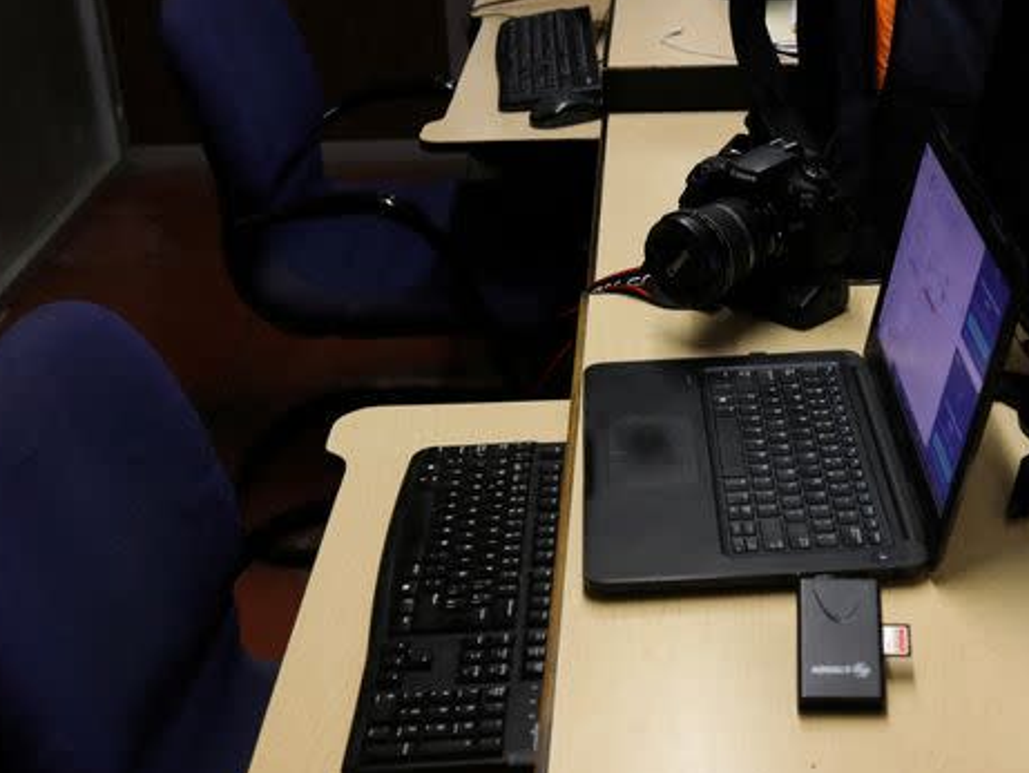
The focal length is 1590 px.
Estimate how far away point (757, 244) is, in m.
1.652
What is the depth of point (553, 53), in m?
2.791
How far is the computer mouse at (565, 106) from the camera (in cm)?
255.9
